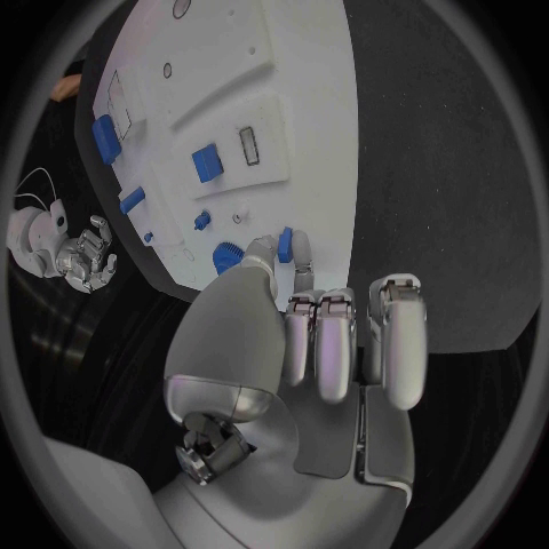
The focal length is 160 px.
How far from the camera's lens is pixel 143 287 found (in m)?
0.725

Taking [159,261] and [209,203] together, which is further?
[159,261]

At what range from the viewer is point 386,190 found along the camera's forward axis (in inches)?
3.84

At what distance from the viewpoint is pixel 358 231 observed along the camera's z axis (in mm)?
126

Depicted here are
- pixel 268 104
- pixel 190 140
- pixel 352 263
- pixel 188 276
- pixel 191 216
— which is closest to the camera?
pixel 268 104

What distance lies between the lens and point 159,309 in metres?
0.755

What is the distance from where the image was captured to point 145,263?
0.342 metres

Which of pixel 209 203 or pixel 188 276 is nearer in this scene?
pixel 209 203

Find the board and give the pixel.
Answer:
[286, 69]

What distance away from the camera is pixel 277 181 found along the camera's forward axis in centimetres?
11.2

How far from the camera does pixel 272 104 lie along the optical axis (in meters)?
0.080

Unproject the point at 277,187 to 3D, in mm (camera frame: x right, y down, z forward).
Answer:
(0, -58, 122)

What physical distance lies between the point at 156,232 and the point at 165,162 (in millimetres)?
108

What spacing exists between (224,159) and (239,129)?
0.025 meters

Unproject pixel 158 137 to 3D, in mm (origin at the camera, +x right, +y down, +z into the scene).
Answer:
(-131, -120, 115)

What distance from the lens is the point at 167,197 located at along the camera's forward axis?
0.161 metres

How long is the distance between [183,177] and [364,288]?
0.729ft

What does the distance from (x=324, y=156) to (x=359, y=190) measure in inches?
1.40
